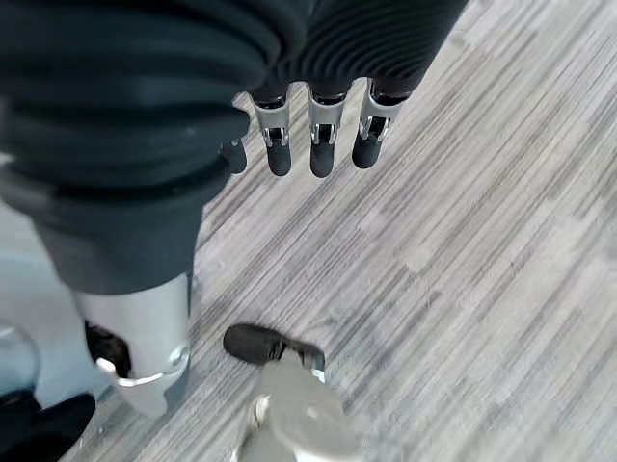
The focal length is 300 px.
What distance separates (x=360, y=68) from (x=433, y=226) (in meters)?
0.505

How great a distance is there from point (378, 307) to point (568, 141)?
45.3cm

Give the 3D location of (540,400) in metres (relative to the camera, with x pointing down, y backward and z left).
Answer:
(0.249, -0.483, -0.392)

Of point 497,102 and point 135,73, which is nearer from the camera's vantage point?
point 135,73

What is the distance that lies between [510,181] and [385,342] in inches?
14.23

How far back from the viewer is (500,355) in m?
0.500

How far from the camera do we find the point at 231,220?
588 millimetres

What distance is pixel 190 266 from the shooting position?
7.1 centimetres

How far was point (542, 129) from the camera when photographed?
551mm

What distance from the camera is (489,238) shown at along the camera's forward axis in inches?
20.88

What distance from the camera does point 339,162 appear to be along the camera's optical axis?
583 mm

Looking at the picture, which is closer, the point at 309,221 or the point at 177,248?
the point at 177,248

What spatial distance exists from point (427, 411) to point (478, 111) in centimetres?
54.2

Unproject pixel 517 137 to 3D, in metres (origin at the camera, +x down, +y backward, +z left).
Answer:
(-0.196, -0.554, -0.404)

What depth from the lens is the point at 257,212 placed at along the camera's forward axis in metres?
0.584

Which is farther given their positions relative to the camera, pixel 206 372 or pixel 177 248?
pixel 206 372

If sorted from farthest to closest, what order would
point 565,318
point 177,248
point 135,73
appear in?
point 565,318 → point 177,248 → point 135,73

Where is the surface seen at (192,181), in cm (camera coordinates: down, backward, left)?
(-1.2, -5.8, 1.9)

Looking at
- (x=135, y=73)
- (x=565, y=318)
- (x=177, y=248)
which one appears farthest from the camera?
(x=565, y=318)

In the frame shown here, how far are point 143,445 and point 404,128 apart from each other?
74.2cm

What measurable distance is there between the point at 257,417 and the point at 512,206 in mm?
541

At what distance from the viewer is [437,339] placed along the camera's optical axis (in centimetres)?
51.2

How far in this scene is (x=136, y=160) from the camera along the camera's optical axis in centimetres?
4.7
